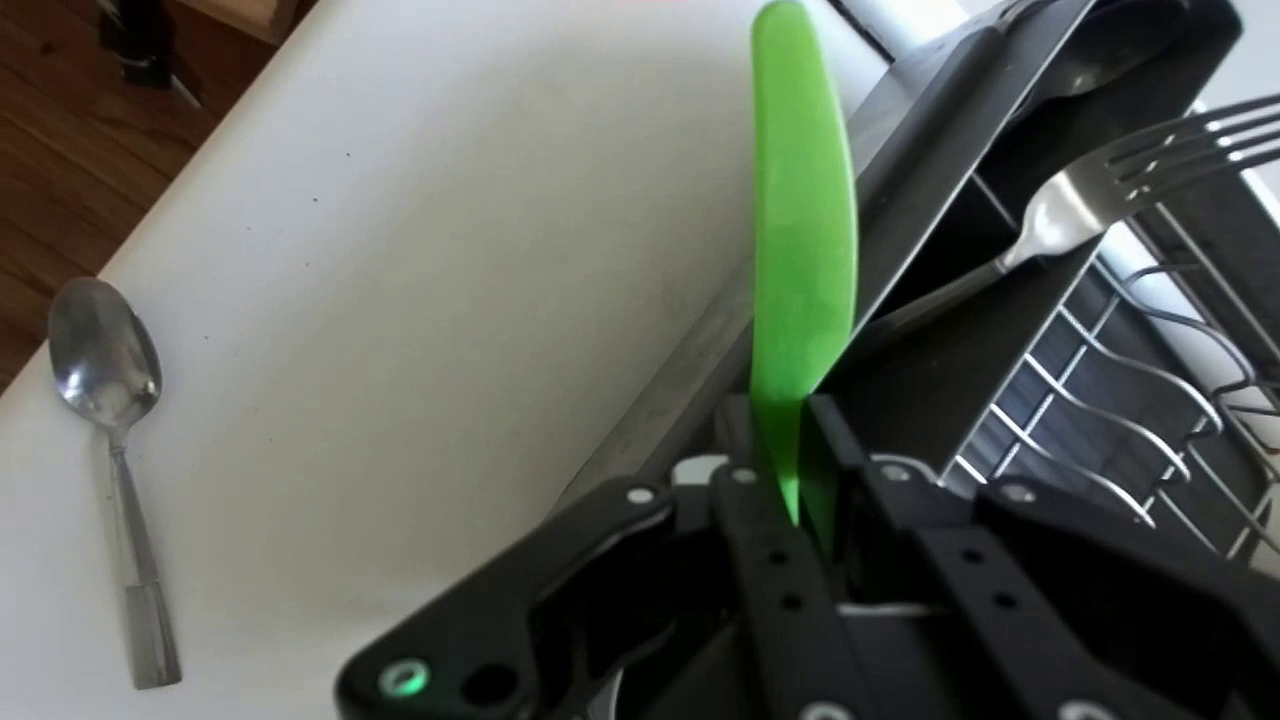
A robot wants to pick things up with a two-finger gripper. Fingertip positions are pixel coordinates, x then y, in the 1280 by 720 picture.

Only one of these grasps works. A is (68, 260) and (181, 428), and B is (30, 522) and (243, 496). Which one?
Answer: A

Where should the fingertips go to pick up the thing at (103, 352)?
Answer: [[35, 385], [196, 346]]

